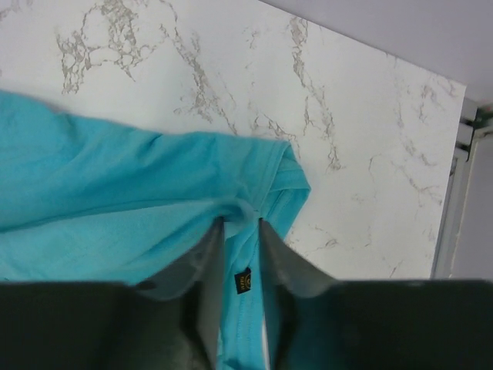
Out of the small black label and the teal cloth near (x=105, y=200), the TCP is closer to the small black label.
